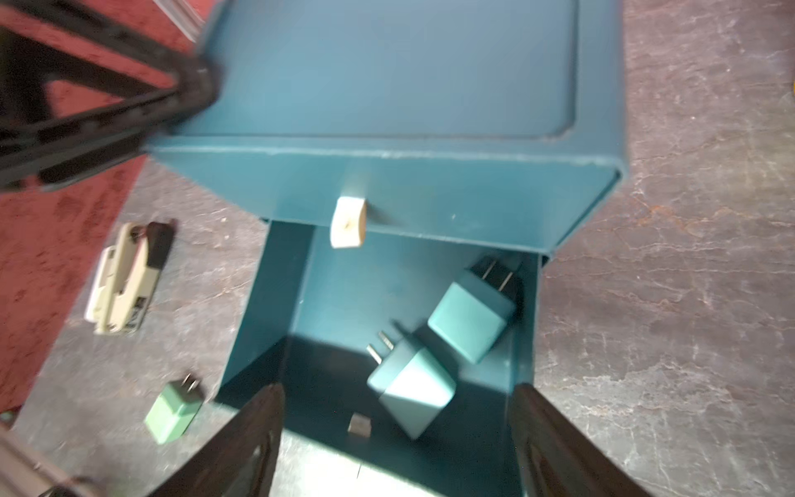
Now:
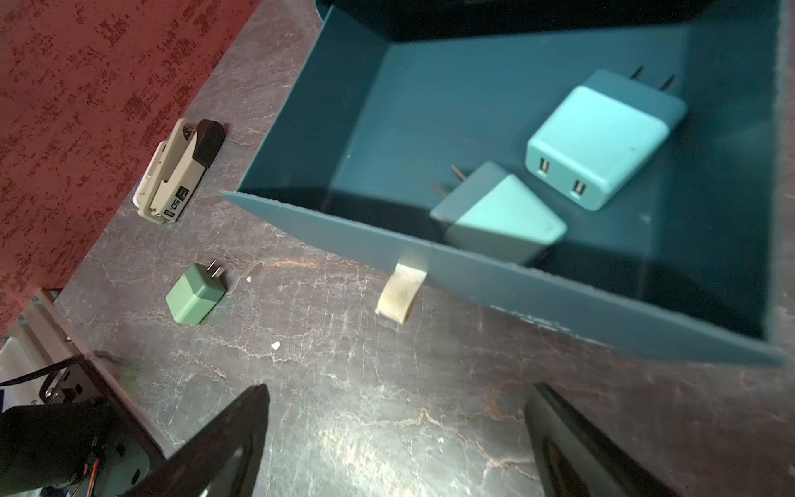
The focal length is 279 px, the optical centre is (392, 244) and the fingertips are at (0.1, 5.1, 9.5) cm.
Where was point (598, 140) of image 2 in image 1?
[468, 329]
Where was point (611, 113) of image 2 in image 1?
[474, 308]
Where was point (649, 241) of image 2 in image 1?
[508, 379]
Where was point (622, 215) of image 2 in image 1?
[493, 361]
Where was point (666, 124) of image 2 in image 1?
[504, 319]
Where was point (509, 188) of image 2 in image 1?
[422, 366]
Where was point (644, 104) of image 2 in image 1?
[491, 303]
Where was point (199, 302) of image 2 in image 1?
[180, 420]
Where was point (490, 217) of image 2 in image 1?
[407, 389]
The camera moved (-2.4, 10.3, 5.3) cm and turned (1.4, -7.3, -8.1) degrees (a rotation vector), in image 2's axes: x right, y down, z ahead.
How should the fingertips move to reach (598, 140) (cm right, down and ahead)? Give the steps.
Match in image 1: (468, 329)
Lens distortion: small
With the camera's turn undone = (468, 329) rotated by (-1.4, 7.3, 8.1) degrees = (494, 353)
Parallax in y = 353 - 140 = 213 px
Pixels from centre = 353 - 244 = 109 px
Depth = (focal length * move down - pixels from centre * move ahead) / parallax = (279 * 10.3 - 109 * 5.3) / 213 = (2873.7 - 577.7) / 213 = 2296 / 213 = 10.8 cm
Right of the camera ~ 8.0 cm
Down from the camera ~ -3.7 cm
Offset = (right, down, depth) - fingertips = (8.0, -3.7, 10.8) - (0.1, 5.1, 9.5) = (7.9, -8.8, 1.3) cm
Between the fingers? no
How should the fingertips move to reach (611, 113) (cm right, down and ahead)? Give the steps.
Match in image 1: (474, 308)
Lens distortion: small
With the camera's turn undone = (474, 308) rotated by (-1.4, 7.3, 8.1) degrees = (504, 332)
Parallax in y = 332 - 113 = 219 px
Pixels from centre = 332 - 244 = 88 px
Depth = (focal length * move down - pixels from centre * move ahead) / parallax = (279 * 10.3 - 88 * 5.3) / 219 = (2873.7 - 466.4) / 219 = 2407.3 / 219 = 11.0 cm
Right of the camera ~ 8.7 cm
Down from the camera ~ -4.8 cm
Offset = (right, down, depth) - fingertips = (8.7, -4.8, 11.0) - (0.1, 5.1, 9.5) = (8.6, -9.9, 1.5) cm
Between the fingers? no
